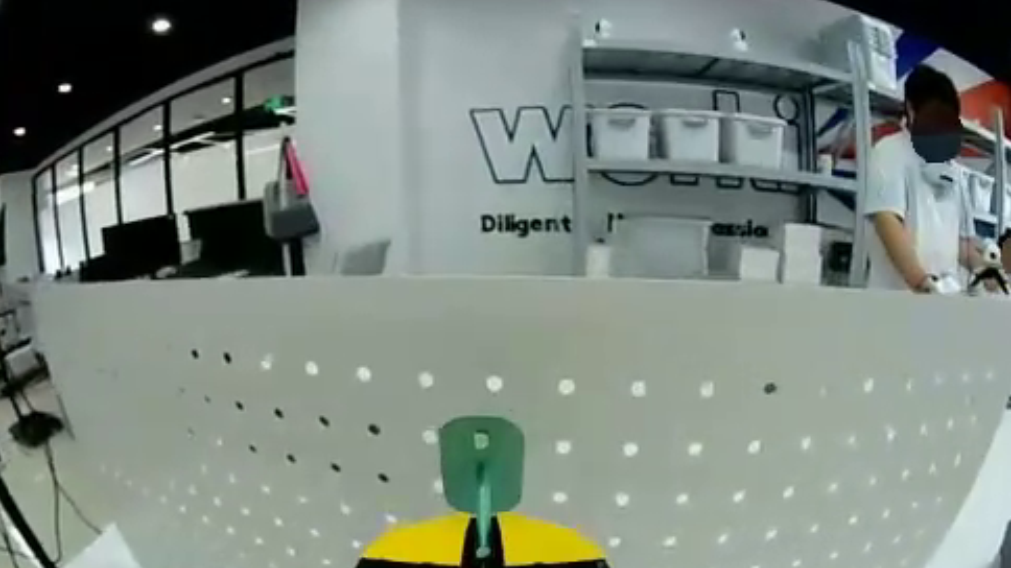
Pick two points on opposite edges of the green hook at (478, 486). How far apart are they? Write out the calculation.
Actual span ≈ 2.3 cm
Endpoints: (443, 486), (521, 486)
Span in the image = 521 − 443 = 78 px
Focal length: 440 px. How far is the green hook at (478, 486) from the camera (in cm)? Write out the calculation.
Distance from the camera = focal length × actual span / span in the image = 440 × 2.3 / 78 = 13.0 cm
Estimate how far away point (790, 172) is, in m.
1.64
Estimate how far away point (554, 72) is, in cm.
225.2
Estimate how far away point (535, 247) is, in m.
2.54
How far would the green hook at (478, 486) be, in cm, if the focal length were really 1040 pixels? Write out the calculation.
Distance from the camera = focal length × actual span / span in the image = 1040 × 2.3 / 78 = 30.7 cm
